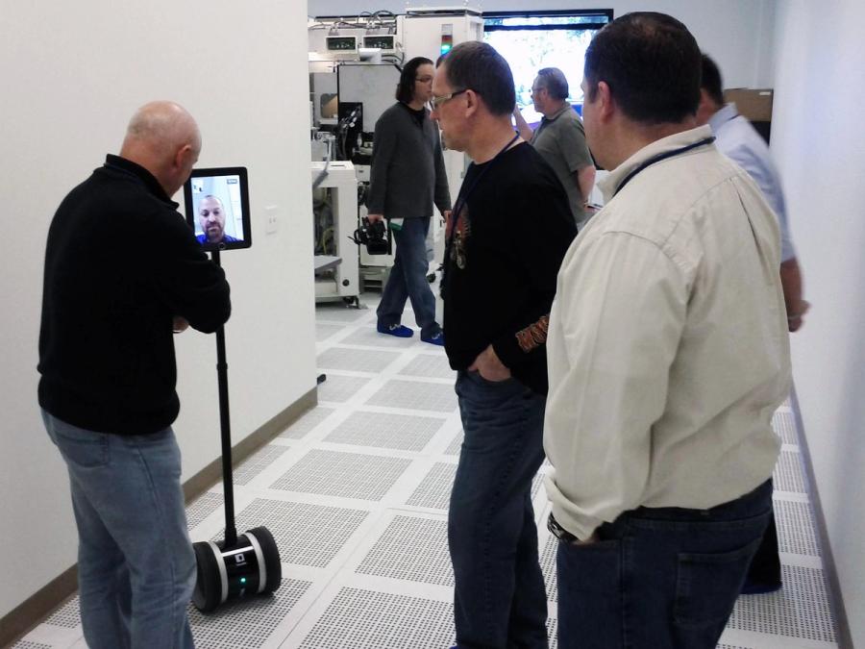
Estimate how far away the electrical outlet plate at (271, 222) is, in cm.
375.0
